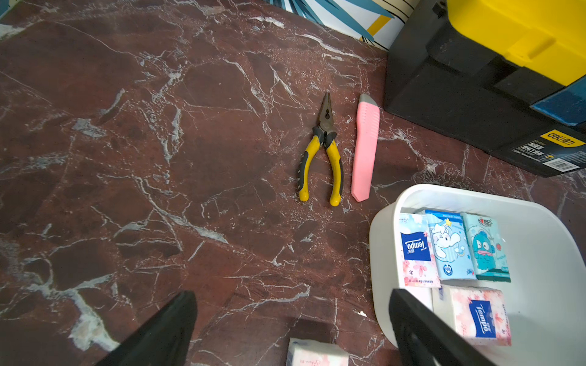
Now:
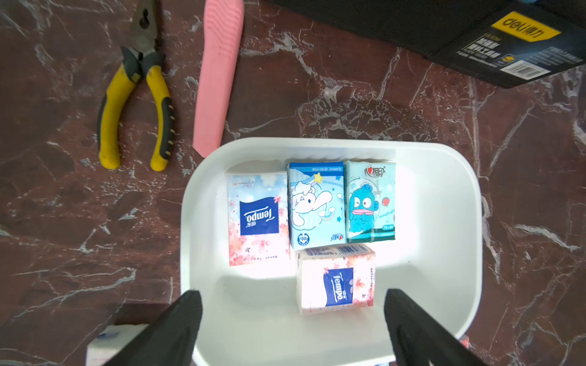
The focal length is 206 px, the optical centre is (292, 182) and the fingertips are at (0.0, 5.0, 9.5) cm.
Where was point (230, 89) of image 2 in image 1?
[374, 157]
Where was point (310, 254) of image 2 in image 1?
[453, 284]
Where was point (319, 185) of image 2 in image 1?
[450, 227]
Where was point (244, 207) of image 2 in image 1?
[404, 237]
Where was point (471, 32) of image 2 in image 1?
[524, 139]
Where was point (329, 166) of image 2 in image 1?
[453, 215]
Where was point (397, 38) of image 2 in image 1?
[470, 138]
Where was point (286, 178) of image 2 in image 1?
[427, 219]
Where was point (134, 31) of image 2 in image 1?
[322, 120]
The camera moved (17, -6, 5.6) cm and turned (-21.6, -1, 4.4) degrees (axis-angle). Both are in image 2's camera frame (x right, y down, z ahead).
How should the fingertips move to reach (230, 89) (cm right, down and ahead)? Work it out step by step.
Same point in image 1: (374, 157)
Lens distortion: small
Corrected for the turn = (374, 157) rotated by (21.6, 1, -4.4) degrees = (384, 62)
Parallax in x = 384 - 230 = 154 px
Pixels from centre = 384 - 292 = 92 px
Depth = (focal length * move right - pixels from centre * move ahead) / parallax = (206 * 17 - 92 * 5.6) / 154 = (3502 - 515.2) / 154 = 2986.8 / 154 = 19.4 cm
Right of the camera ~ -5.9 cm
Down from the camera ~ -8.2 cm
From the fingertips = (right, down, depth) - fingertips = (-5.9, -8.2, 19.4) - (0.0, 5.0, 9.5) = (-5.9, -13.2, 9.9) cm
Would the fingertips close on that exact spot? no
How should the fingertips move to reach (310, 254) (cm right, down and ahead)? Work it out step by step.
Same point in image 1: (453, 284)
Lens distortion: small
Corrected for the turn = (453, 284) rotated by (21.6, 1, -4.4) degrees = (448, 189)
Parallax in x = 448 - 310 = 138 px
Pixels from centre = 448 - 292 = 156 px
Depth = (focal length * move right - pixels from centre * move ahead) / parallax = (206 * 17 - 156 * 5.6) / 138 = (3502 - 873.6) / 138 = 2628.4 / 138 = 19.0 cm
Right of the camera ~ 1.6 cm
Down from the camera ~ 6.3 cm
From the fingertips = (right, down, depth) - fingertips = (1.6, 6.3, 19.0) - (0.0, 5.0, 9.5) = (1.6, 1.3, 9.5) cm
Would the fingertips close on that exact spot? no
